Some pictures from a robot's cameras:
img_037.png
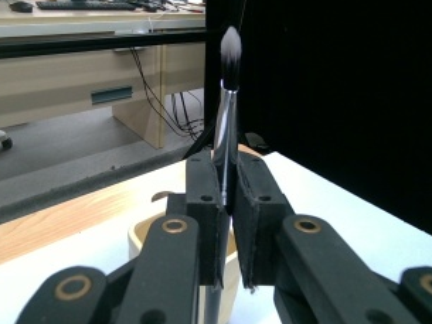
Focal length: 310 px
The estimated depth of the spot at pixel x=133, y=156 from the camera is 1.74 meters.
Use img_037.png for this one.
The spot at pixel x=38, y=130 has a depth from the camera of 1.88 meters.
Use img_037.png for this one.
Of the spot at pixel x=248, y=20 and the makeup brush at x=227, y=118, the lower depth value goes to the makeup brush at x=227, y=118.
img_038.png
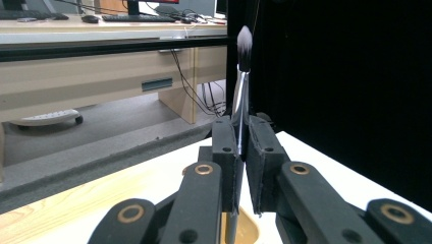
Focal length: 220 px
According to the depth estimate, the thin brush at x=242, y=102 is 0.10 meters from the camera.
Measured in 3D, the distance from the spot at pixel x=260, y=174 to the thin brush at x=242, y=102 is 0.04 meters.
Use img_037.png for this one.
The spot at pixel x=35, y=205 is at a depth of 1.30 meters.
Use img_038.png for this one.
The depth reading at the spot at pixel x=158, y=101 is 2.14 meters.
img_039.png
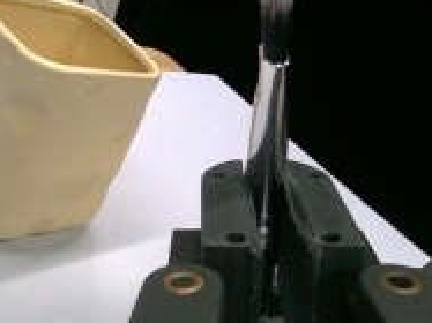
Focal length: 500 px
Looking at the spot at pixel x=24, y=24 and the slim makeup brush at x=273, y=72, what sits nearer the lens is the slim makeup brush at x=273, y=72.
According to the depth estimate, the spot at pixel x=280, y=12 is 0.09 meters from the camera.
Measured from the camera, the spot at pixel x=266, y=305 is 0.10 meters away.
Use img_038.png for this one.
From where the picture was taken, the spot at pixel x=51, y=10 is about 1.56 meters away.
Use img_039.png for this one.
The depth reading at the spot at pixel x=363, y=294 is 0.07 meters.
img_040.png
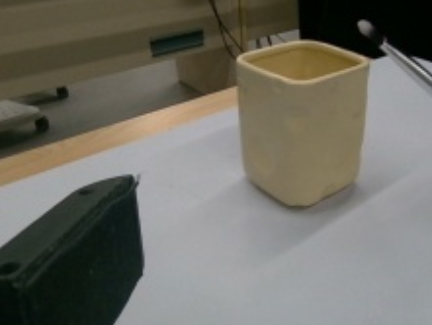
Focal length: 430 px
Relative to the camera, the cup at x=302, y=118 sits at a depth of 0.28 meters.
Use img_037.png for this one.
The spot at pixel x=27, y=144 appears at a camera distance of 1.72 meters.
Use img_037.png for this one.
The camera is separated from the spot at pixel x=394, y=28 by 0.94 meters.
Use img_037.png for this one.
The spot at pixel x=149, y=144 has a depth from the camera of 1.87 meters.
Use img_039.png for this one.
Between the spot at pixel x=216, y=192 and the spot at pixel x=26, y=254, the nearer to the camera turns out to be the spot at pixel x=216, y=192.
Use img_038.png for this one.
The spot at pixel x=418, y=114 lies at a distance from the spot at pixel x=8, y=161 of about 2.05 meters.
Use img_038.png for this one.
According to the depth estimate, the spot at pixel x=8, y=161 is 1.29 meters from the camera.
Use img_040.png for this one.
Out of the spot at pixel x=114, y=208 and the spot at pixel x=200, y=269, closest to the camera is the spot at pixel x=114, y=208.
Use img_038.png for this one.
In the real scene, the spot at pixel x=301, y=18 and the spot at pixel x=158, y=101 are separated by 1.47 meters, point to point.
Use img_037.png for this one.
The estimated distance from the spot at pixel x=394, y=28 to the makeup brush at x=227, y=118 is 1.06 meters.
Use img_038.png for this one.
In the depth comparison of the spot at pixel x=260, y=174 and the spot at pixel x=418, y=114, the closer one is the spot at pixel x=260, y=174.
